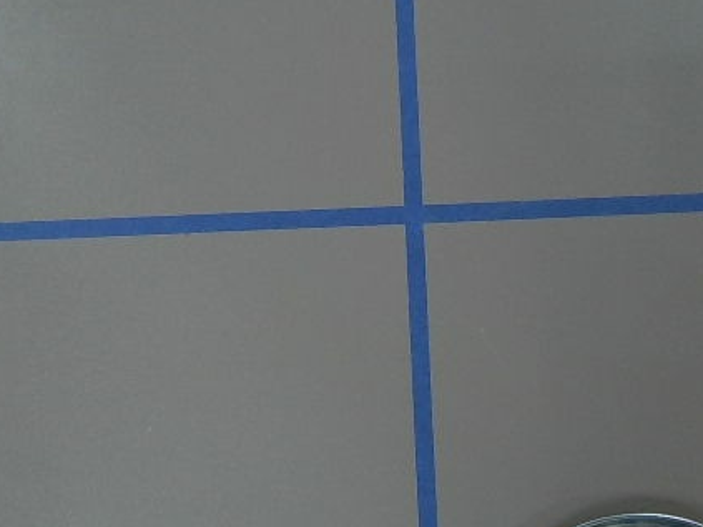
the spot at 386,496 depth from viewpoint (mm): 413
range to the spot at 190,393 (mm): 421
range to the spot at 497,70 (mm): 428
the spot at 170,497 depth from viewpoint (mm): 418
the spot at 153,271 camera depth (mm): 427
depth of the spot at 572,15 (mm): 428
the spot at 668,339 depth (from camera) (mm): 413
